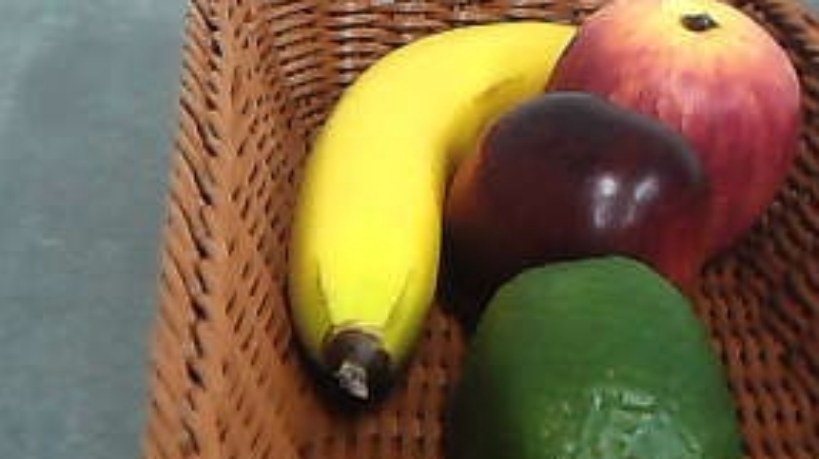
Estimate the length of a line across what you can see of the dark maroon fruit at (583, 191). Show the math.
Actual size ≈ 6.1 cm
Opposite edges: (447, 217), (703, 170)
Size in the image = √((703 − 447)² + (217 − 170)²) = 260 px
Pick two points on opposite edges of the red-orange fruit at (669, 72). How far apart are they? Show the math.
Actual size ≈ 6.8 cm
Opposite edges: (609, 4), (775, 192)
Size in the image = √((775 − 609)² + (192 − 4)²) = 251 px
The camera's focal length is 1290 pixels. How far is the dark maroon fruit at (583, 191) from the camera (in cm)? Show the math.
Distance = focal length × actual size ÷ size in the image = 1290 × 6.1 ÷ 260 = 30.3 cm
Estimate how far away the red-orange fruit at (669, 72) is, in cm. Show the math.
Distance = focal length × actual size ÷ size in the image = 1290 × 6.8 ÷ 251 = 34.9 cm
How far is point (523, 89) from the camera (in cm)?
38.6
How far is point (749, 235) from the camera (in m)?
0.369
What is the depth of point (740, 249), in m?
0.373
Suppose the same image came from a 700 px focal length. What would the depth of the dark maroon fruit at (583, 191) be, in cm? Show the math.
Distance = focal length × actual size ÷ size in the image = 700 × 6.1 ÷ 260 = 16.4 cm
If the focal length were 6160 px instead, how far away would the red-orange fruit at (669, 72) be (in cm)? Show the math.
Distance = focal length × actual size ÷ size in the image = 6160 × 6.8 ÷ 251 = 166.9 cm
